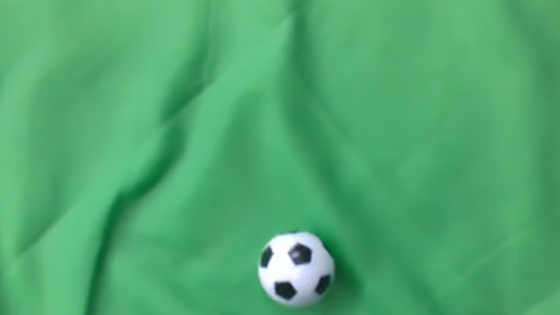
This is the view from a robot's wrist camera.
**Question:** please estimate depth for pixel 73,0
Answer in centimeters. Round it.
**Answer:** Looks like 34 centimeters.

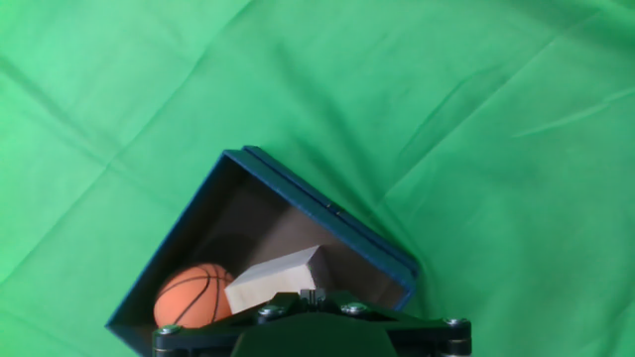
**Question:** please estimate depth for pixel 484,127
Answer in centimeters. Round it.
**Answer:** Looks like 33 centimeters.

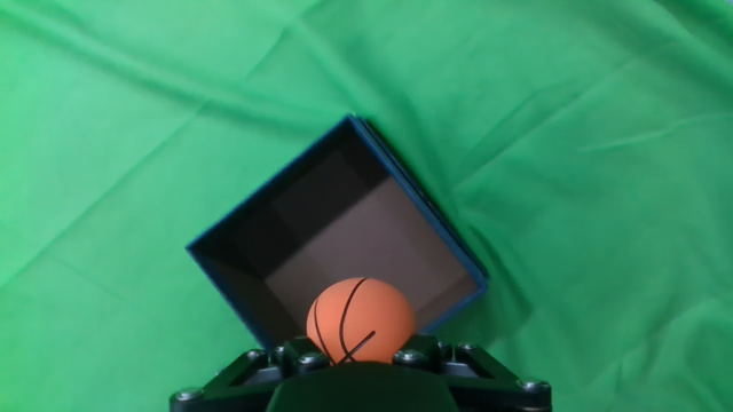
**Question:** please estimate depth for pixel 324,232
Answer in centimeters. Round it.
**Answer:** Looks like 42 centimeters.

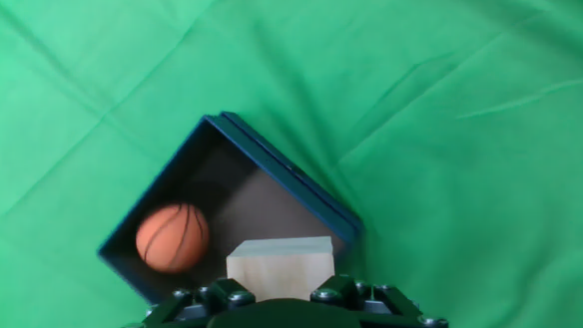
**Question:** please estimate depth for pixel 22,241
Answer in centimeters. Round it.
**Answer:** Looks like 46 centimeters.

